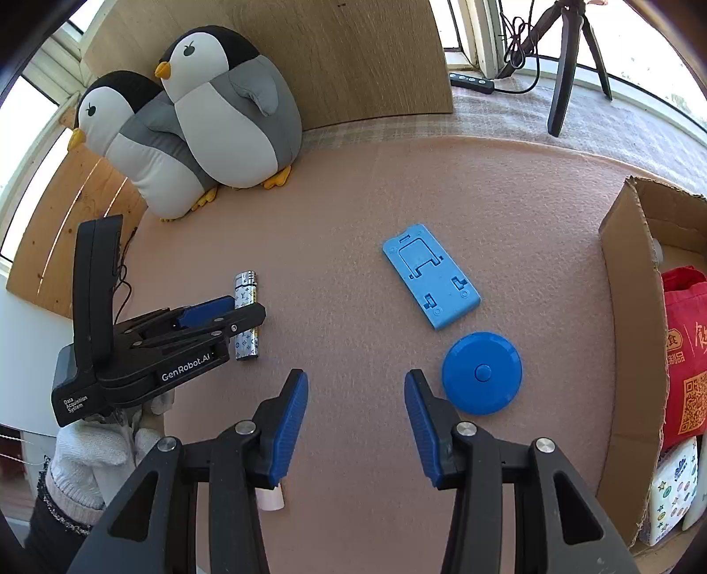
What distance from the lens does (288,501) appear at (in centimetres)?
16.7

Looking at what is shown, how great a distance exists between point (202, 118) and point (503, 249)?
295 mm

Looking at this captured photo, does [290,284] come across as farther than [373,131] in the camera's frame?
No

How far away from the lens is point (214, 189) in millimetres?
324

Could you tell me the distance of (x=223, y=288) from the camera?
25.7 cm

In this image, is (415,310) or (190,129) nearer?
(415,310)

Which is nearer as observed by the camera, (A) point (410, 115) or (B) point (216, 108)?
(B) point (216, 108)

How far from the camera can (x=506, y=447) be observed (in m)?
0.07

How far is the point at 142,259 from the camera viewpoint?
37.5 centimetres

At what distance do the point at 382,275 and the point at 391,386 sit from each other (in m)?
0.08

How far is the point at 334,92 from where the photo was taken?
0.795 ft

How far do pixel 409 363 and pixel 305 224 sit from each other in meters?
0.15

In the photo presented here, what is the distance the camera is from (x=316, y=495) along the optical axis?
0.534 feet

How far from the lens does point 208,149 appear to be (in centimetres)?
22.5

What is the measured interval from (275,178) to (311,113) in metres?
0.10

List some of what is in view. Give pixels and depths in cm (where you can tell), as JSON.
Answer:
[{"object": "cardboard box", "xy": [618, 309]}, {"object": "small white cylinder", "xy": [270, 499], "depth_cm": 15.7}, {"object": "blue phone stand", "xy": [431, 275], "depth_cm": 17.8}, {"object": "tripod", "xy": [570, 57]}, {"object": "blue round disc", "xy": [481, 372], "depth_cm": 14.2}, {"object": "lighter", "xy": [247, 344], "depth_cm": 21.2}]

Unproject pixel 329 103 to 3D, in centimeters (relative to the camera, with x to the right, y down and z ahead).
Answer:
(-3.0, -24.2, 25.8)

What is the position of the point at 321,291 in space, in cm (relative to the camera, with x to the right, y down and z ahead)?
(-2.6, -1.1, 21.2)
